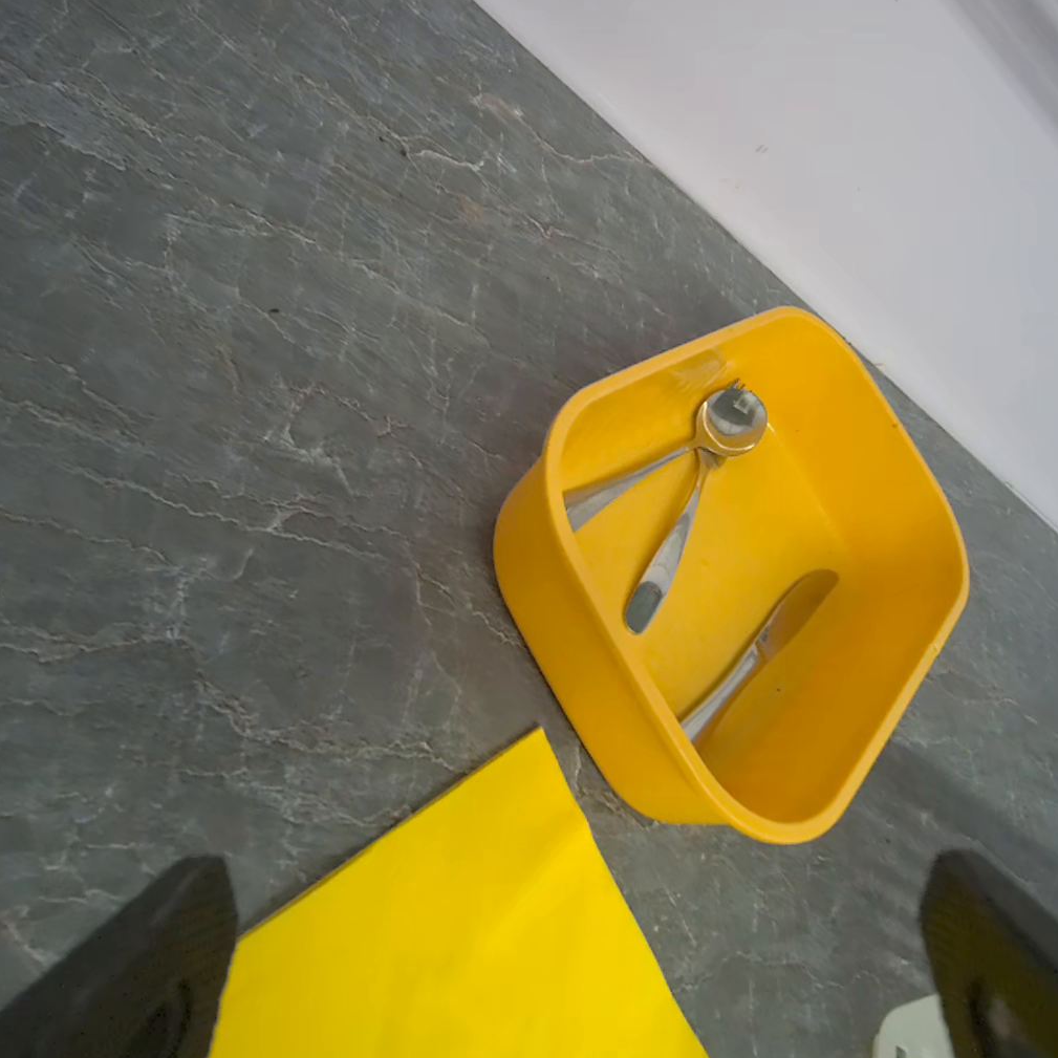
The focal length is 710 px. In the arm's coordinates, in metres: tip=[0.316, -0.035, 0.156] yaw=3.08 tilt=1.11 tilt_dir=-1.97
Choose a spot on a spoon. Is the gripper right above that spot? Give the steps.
Spoon: at (729, 429)
Going straight down, the gripper lands at: (266, 928)
Error right in the image ~ 0.190 m
Error up in the image ~ 0.215 m
Image right, in the arm's axes = (cos(yaw), sin(yaw)) = (cos(3.08), sin(3.08)) = (-0.998, 0.062)
Image up, in the arm's axes = (-sin(yaw), cos(yaw)) = (-0.062, -0.998)
Move = error right * image right + error up * image up = 0.190 * (-0.998, 0.062) + 0.215 * (-0.062, -0.998) = (-0.203, -0.203) m
New position = tip + move = (0.316, -0.035) + (-0.203, -0.203) = (0.113, -0.238) m
Distance to move = sqrt((-0.203)**2 + (-0.203)**2) = 0.287 m
Lined up (within 0.02 m)? 0.287 >= 0.02, so no
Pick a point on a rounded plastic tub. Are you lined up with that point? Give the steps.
Rounded plastic tub: at (834, 498)
Going straight down, the gripper lands at: (266, 928)
Error right in the image ~ 0.272 m
Error up in the image ~ 0.202 m
Image right, in the arm's axes = (cos(yaw), sin(yaw)) = (cos(3.08), sin(3.08)) = (-0.998, 0.062)
Image up, in the arm's axes = (-sin(yaw), cos(yaw)) = (-0.062, -0.998)
Move = error right * image right + error up * image up = 0.272 * (-0.998, 0.062) + 0.202 * (-0.062, -0.998) = (-0.284, -0.185) m
New position = tip + move = (0.316, -0.035) + (-0.284, -0.185) = (0.032, -0.220) m
Distance to move = sqrt((-0.284)**2 + (-0.185)**2) = 0.339 m
Lined up (within 0.02 m)? 0.339 >= 0.02, so no
